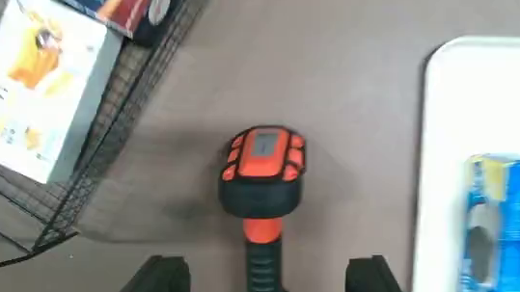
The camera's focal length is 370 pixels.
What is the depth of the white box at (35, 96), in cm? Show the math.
Real span ≈ 15.0 cm
Edges: (8, 168), (69, 9)
Apparent span = √((69 − 8)² + (168 − 9)²) = 170 px
Distance from the camera = focal length × real span / apparent span = 370 × 15.0 / 170 = 32.6 cm
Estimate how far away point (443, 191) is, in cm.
35.8
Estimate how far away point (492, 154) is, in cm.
34.9
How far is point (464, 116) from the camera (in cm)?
35.0
